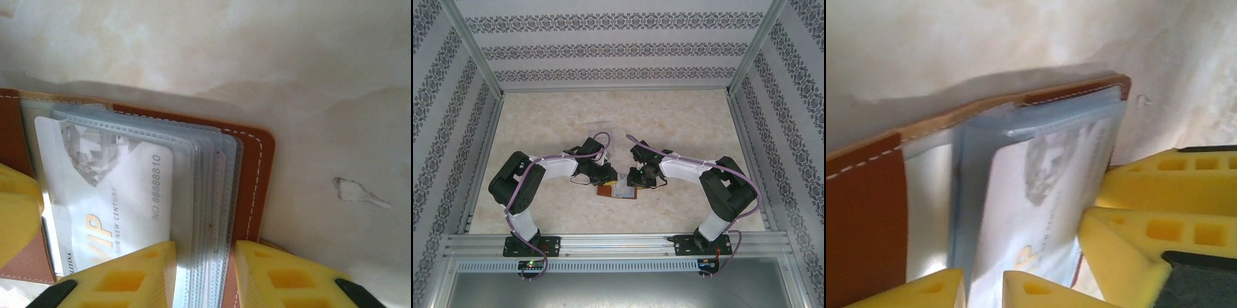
(1) What is the two-direction offset between the gripper axis and the pale credit card at (1050,195)? Reply in plain English.
Solution: Go 19 millimetres right and 11 millimetres up.
(2) How far forward until the jaws are level with the pale credit card at (1050,195)? Reply in plain English.
Solution: Around 26 millimetres forward.
